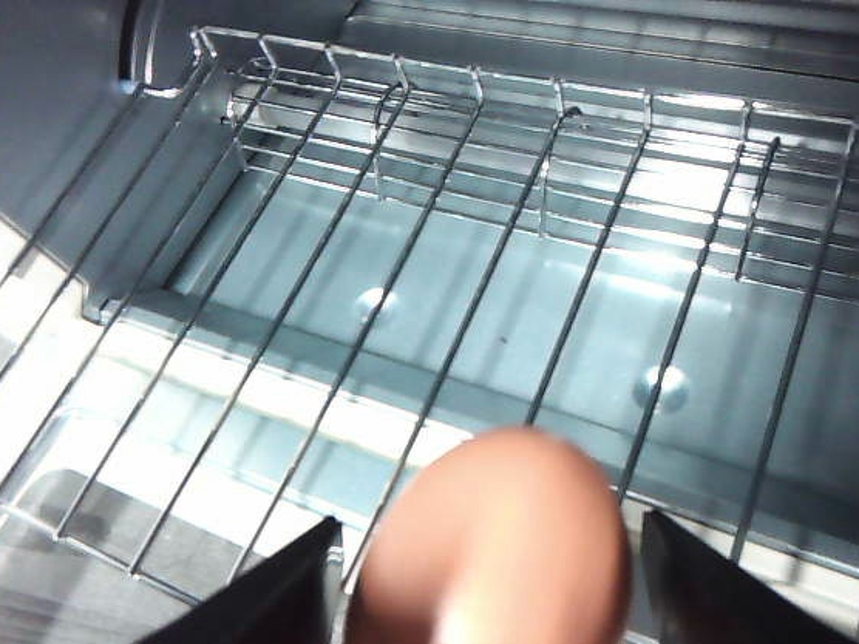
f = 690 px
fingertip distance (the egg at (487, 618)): 3cm
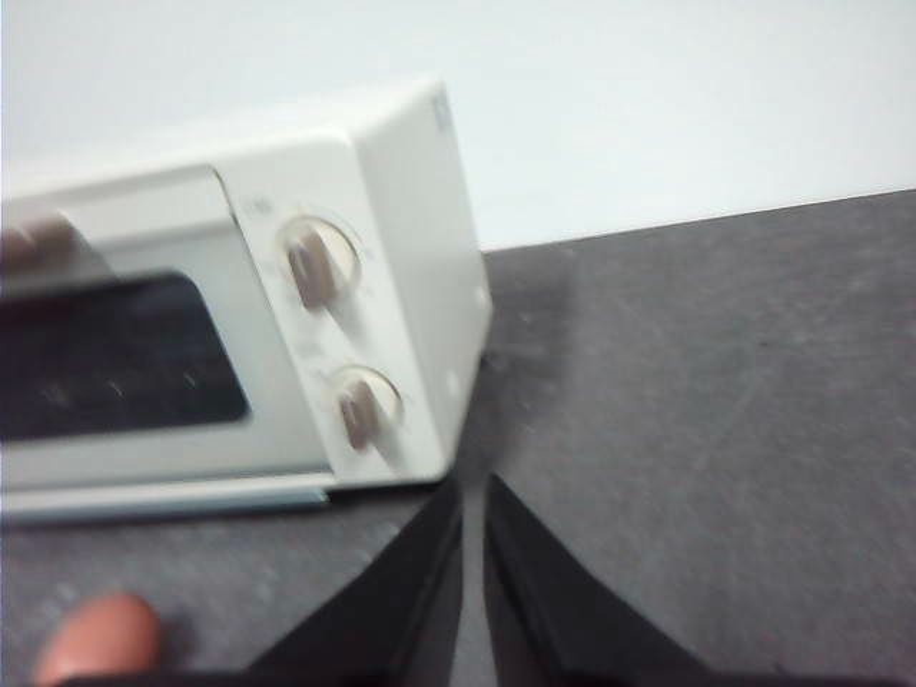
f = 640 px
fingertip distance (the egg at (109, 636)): 24cm
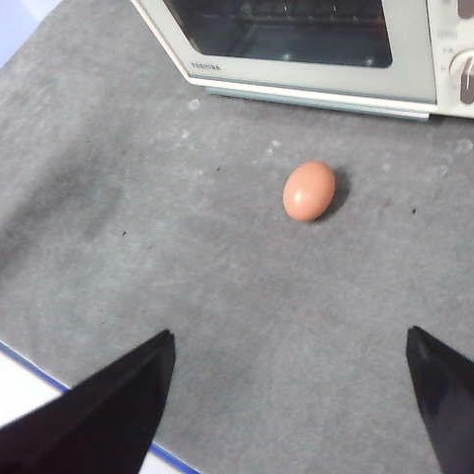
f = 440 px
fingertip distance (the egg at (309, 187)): 27cm
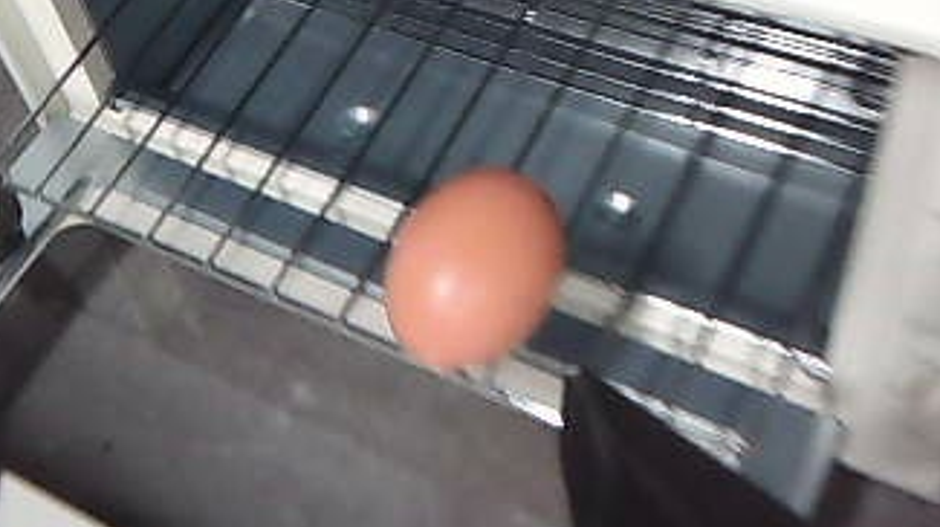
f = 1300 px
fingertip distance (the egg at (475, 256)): 22cm
